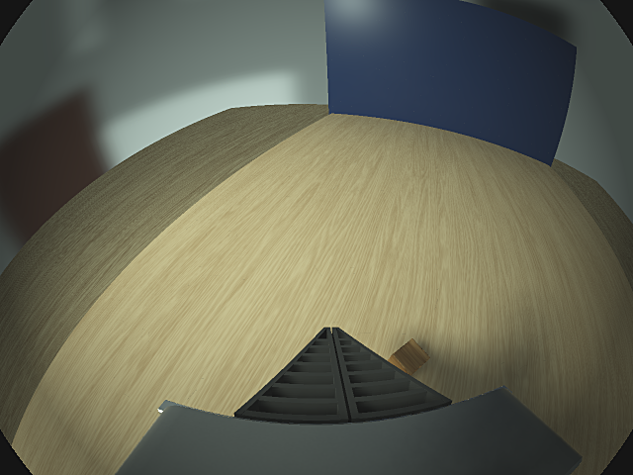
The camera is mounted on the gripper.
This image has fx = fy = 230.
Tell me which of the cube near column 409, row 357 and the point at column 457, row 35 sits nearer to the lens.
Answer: The cube near column 409, row 357.
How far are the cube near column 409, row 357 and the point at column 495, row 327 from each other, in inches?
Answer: Approximately 4.7in.
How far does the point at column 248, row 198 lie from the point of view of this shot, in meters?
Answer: Approximately 0.382m.
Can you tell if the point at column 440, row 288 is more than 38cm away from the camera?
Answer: No.
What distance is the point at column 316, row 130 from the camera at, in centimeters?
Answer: Approximately 67.0cm.
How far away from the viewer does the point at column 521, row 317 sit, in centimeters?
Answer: Approximately 18.1cm.
